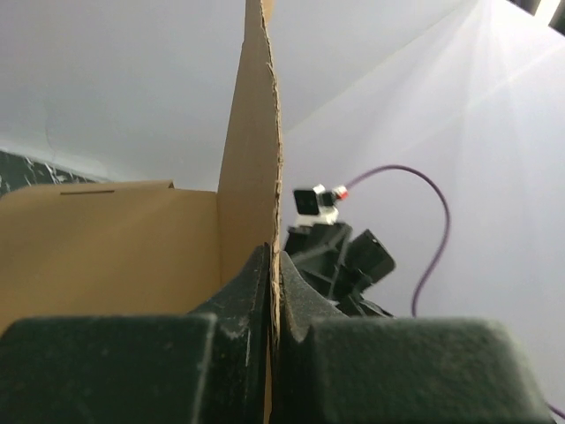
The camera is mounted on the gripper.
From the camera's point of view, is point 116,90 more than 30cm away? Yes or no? Yes
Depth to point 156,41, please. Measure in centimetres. 57.3cm
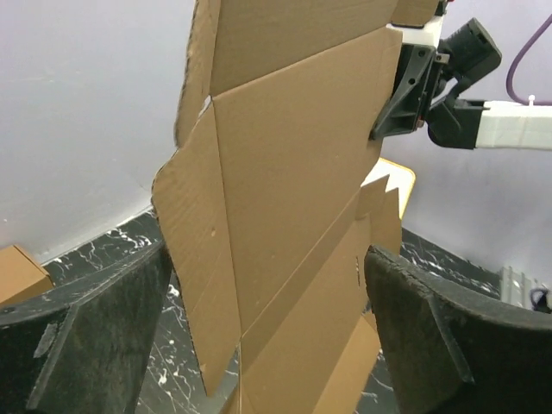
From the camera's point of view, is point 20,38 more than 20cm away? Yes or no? Yes
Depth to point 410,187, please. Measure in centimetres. 79.2cm
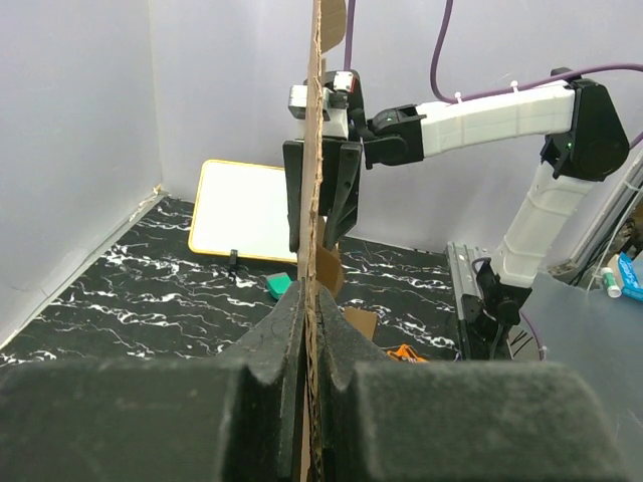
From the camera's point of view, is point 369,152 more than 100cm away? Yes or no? No
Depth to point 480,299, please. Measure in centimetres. 77.9cm
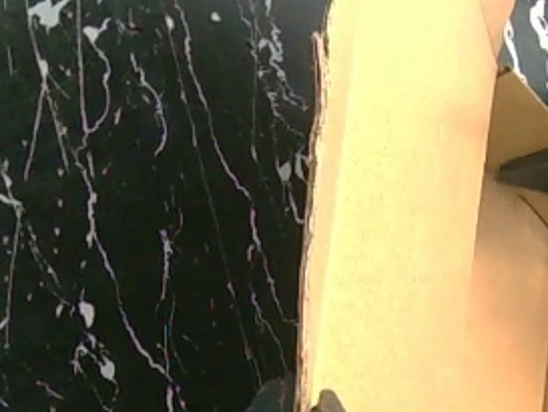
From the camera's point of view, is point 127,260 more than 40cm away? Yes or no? No
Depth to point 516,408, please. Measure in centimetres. 43.8cm
